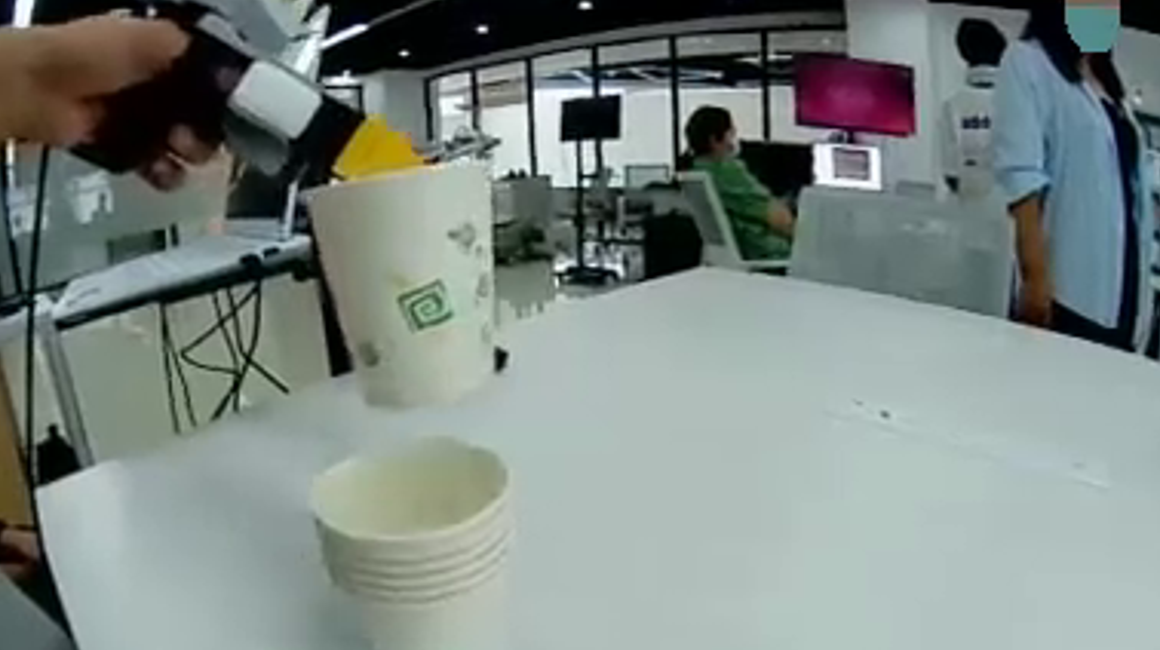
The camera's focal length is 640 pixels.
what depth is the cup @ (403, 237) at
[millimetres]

206 mm.

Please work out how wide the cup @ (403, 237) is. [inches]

2.3 in.

